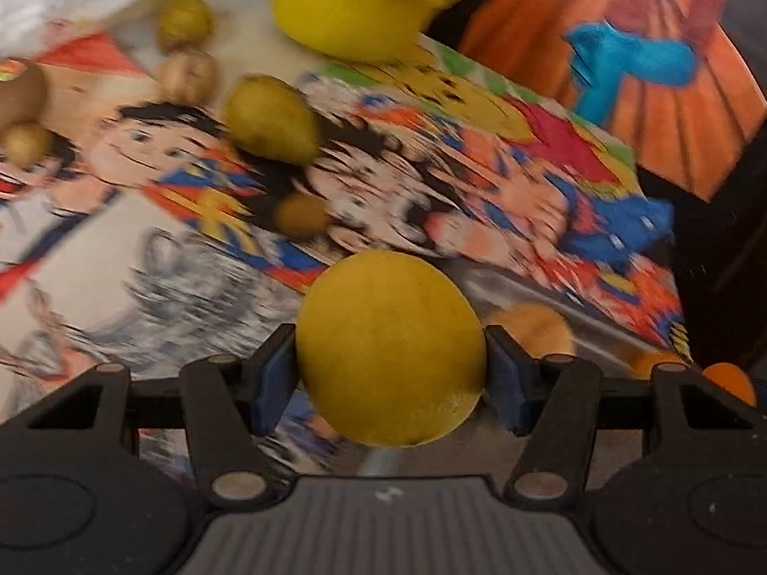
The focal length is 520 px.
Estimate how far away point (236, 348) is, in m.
0.21
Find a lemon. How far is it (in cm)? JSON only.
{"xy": [187, 16], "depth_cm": 39.8}
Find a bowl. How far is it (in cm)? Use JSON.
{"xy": [337, 16], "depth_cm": 47.9}
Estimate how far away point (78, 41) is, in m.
0.33
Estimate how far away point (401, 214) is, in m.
0.35
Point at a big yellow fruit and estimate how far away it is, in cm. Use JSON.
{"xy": [391, 345], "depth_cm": 12.0}
